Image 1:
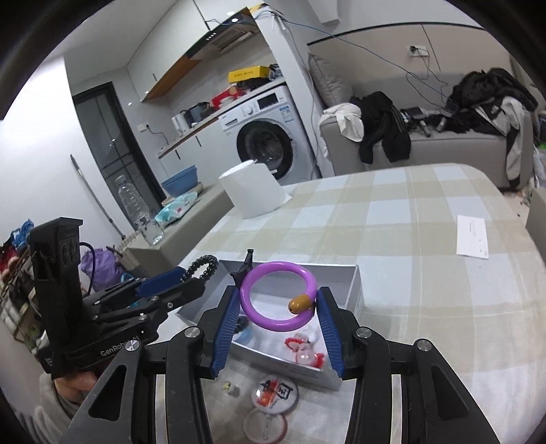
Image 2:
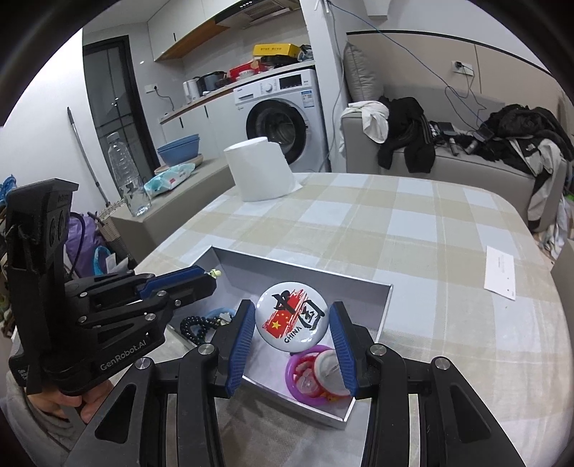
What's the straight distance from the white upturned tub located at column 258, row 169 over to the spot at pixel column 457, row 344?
423 millimeters
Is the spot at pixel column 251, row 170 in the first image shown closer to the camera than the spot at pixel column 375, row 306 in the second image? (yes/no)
No
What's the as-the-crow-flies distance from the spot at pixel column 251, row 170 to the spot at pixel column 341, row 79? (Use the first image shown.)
1154 millimeters
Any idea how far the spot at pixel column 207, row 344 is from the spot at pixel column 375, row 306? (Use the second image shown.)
128 millimeters
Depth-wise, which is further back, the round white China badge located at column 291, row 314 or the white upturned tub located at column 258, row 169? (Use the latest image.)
The white upturned tub
